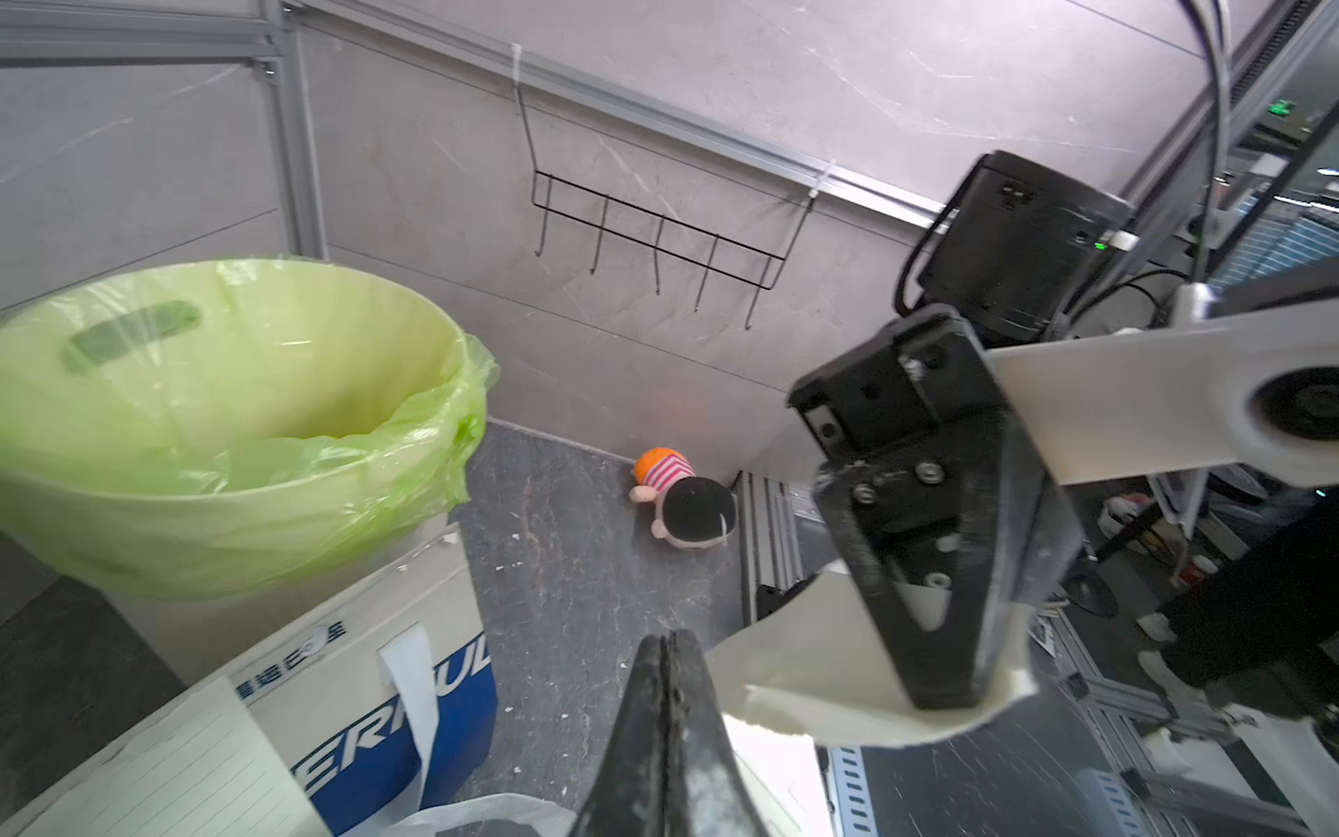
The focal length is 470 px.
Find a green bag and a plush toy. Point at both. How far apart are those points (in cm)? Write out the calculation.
Green bag: at (244, 411), depth ≈ 42.0 cm
Plush toy: at (694, 503), depth ≈ 65.1 cm
Gap in the image plane ≈ 43.6 cm
Depth gap = 65.1 − 42.0 = 23.1 cm
Total distance = √(gap in the image plane² + depth gap²) = √(43.6² + 23.1²) = 49.3 cm
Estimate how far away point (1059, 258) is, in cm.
18.2
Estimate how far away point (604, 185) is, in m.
0.615
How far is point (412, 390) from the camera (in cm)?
45.0
